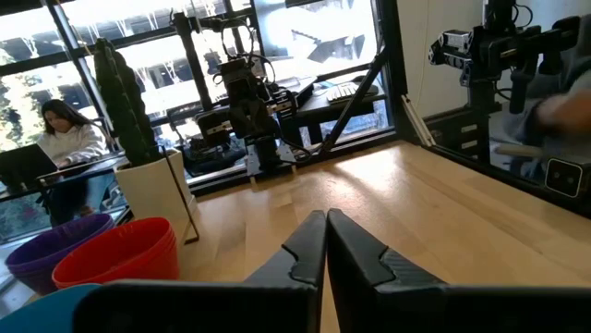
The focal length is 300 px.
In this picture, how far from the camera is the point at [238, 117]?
56.9 centimeters
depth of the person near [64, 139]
242.1 centimeters
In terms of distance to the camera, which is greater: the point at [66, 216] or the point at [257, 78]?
The point at [66, 216]
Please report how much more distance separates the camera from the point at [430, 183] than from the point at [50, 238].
12.1 centimeters
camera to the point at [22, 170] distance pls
187.1 centimeters
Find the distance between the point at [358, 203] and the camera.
53.6 centimeters
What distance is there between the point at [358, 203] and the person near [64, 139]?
278.4 centimeters
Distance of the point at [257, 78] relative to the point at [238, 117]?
9.0 centimeters
